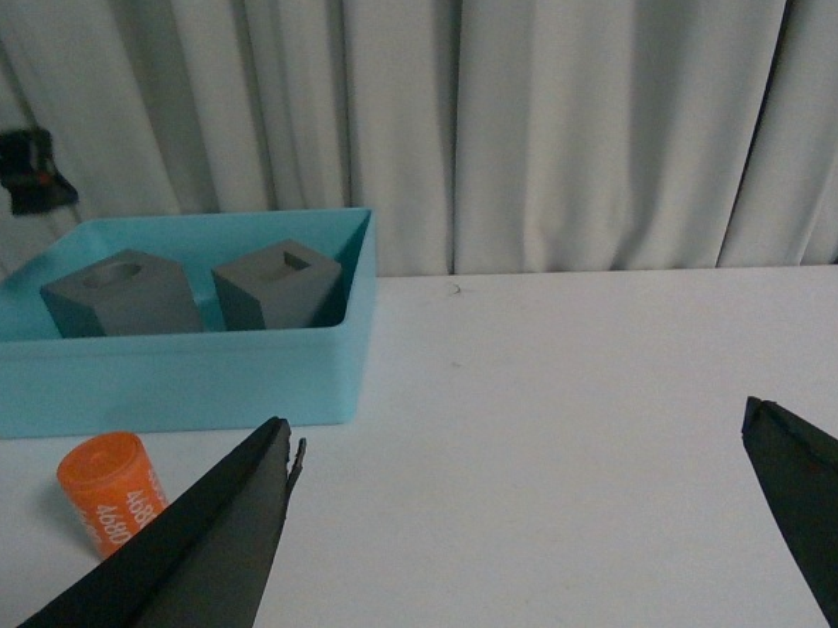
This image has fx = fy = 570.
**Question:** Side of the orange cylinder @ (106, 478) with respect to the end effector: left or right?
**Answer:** Left.

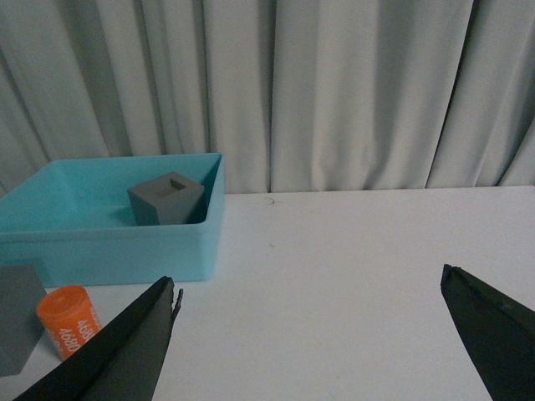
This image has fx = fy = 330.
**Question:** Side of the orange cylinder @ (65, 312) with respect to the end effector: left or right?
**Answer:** Left.

